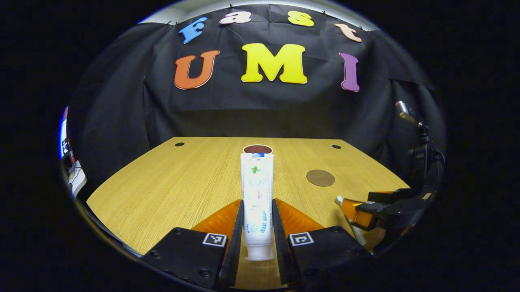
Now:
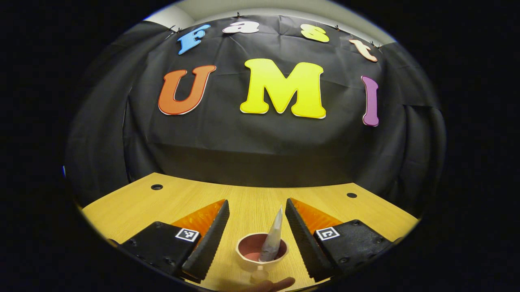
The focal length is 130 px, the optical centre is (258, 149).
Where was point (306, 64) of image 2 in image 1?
[291, 45]
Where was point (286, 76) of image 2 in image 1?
[274, 55]
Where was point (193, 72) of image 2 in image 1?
[201, 56]
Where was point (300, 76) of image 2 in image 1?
[286, 54]
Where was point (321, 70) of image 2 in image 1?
[303, 49]
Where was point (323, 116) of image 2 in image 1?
[305, 81]
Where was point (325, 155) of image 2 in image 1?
[309, 112]
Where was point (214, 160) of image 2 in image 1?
[224, 118]
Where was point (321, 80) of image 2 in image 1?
[303, 56]
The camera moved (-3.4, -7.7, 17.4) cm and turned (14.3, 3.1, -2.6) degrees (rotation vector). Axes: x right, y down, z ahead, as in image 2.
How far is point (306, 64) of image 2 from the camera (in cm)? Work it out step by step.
Same point in image 1: (291, 45)
Lens distortion: too large to triangulate
Depth ≈ 41.6 cm
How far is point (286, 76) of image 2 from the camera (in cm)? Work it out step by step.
Same point in image 1: (274, 55)
Lens distortion: too large to triangulate
Depth ≈ 43.0 cm
